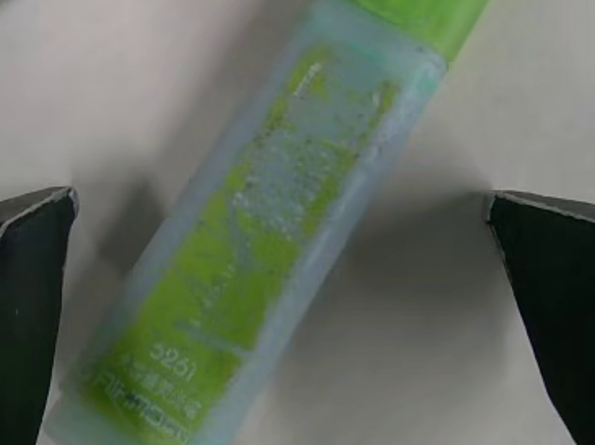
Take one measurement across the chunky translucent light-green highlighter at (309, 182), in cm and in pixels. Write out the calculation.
Physical span ≈ 2.3 cm
Opposite edges: (224, 132), (363, 214)
Span in pixels = √((363 - 224)² + (214 - 132)²) = 161 px
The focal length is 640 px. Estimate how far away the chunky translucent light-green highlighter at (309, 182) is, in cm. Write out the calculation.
Depth = focal length × physical span / span in pixels = 640 × 2.3 / 161 = 9.1 cm
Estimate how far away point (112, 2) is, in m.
0.114
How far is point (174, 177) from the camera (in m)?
0.106
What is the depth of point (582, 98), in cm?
10.7
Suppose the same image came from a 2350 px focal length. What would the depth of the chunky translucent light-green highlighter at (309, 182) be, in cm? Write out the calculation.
Depth = focal length × physical span / span in pixels = 2350 × 2.3 / 161 = 33.6 cm
